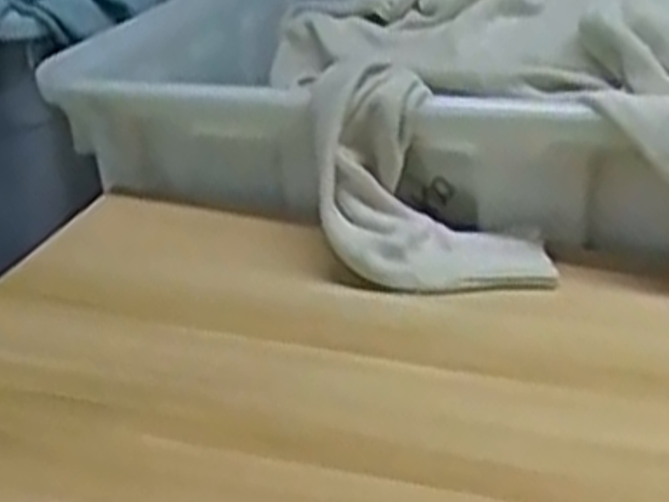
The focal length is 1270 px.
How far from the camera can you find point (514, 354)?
0.935 meters

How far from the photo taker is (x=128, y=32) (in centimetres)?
133.7

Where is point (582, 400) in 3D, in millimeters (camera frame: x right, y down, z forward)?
(169, 101, 863)

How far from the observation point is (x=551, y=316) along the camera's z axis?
0.951 metres

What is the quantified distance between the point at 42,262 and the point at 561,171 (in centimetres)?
42.3

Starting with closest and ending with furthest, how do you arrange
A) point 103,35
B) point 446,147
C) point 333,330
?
point 333,330 < point 446,147 < point 103,35

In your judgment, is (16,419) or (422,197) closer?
(16,419)

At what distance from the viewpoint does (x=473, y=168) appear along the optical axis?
1.045m

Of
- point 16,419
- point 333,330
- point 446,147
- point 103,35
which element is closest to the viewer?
point 16,419

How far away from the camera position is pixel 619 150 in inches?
40.27

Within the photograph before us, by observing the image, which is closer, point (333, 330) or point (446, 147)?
point (333, 330)

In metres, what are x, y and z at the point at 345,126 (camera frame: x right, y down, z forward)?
(0.009, -0.098, 1.018)

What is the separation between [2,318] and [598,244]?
1.570 feet

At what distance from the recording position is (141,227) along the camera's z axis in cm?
107.5

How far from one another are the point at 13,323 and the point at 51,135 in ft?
2.273

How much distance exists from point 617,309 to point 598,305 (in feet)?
0.046

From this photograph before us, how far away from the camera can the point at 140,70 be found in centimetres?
133.9

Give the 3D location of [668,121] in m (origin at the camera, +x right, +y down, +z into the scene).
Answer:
(0.241, -0.093, 0.937)

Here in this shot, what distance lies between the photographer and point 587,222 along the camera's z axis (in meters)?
1.043

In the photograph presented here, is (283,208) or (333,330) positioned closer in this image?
(333,330)

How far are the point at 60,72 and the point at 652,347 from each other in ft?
2.056

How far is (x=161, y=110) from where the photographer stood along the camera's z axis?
44.32 inches

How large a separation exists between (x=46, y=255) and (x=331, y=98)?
26.3cm
